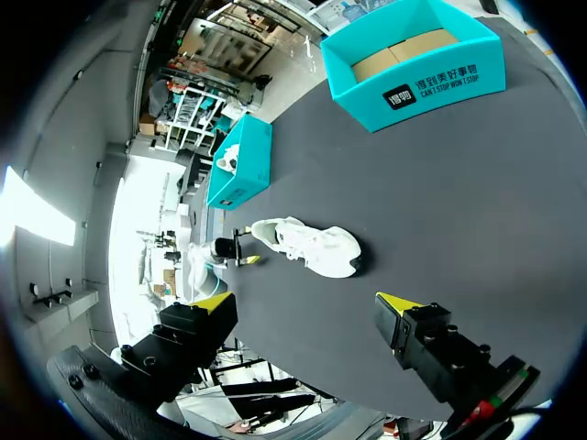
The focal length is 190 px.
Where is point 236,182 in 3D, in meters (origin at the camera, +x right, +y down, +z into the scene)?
(-0.248, -0.153, 0.644)

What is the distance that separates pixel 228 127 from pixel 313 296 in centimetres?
413.9

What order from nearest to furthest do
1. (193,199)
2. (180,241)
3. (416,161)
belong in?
(416,161) < (180,241) < (193,199)

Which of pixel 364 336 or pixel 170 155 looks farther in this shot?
pixel 170 155

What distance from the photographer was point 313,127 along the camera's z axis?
1.799 feet

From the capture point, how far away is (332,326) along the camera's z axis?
0.411 meters

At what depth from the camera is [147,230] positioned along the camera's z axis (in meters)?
3.152

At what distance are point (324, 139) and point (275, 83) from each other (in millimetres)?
3158

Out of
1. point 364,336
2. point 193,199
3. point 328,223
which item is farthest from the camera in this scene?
point 193,199

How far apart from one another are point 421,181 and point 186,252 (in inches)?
94.92

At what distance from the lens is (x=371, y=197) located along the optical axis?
38.4 cm

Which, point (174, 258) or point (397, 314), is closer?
point (397, 314)

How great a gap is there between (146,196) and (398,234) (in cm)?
484.7

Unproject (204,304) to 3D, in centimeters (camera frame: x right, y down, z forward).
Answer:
(-5.0, 3.9, 8.0)

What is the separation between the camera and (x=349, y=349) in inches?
14.38

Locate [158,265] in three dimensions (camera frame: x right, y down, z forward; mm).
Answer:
(-3424, 920, 3439)

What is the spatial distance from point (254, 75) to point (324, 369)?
5.358 metres

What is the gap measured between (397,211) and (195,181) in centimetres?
365.1

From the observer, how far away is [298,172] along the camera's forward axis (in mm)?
571

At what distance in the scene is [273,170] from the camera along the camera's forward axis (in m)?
0.679

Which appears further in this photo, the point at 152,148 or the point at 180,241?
the point at 152,148

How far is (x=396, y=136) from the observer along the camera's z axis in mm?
345

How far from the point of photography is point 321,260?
1.306 feet
